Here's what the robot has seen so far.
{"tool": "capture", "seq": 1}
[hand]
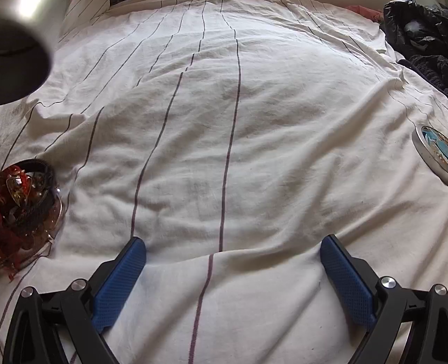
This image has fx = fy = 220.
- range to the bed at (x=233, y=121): 15.7 centimetres
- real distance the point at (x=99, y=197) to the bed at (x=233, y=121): 10.9 centimetres
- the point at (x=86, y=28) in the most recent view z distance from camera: 44.2 centimetres
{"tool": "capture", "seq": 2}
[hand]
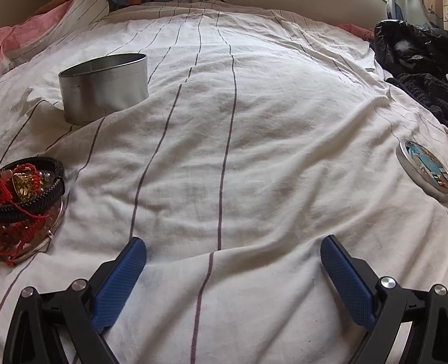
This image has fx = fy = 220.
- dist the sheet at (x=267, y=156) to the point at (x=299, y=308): 10.9 centimetres
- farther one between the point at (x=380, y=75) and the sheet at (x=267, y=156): the point at (x=380, y=75)
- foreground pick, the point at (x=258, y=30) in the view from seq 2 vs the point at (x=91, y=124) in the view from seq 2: the point at (x=91, y=124) in the view from seq 2
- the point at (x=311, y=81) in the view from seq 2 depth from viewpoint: 25.7 centimetres
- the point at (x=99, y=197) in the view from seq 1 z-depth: 12.0 centimetres
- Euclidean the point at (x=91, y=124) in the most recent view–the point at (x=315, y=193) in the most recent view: 17.7 centimetres
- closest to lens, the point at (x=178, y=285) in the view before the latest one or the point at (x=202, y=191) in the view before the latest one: the point at (x=178, y=285) in the view before the latest one
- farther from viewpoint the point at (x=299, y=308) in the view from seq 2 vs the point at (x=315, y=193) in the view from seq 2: the point at (x=315, y=193) in the view from seq 2
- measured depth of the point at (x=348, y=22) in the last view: 75.9 centimetres
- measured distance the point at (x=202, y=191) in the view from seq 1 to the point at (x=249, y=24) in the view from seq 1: 47.0 centimetres
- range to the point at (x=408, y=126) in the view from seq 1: 17.3 centimetres
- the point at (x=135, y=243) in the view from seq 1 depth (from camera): 9.5 centimetres
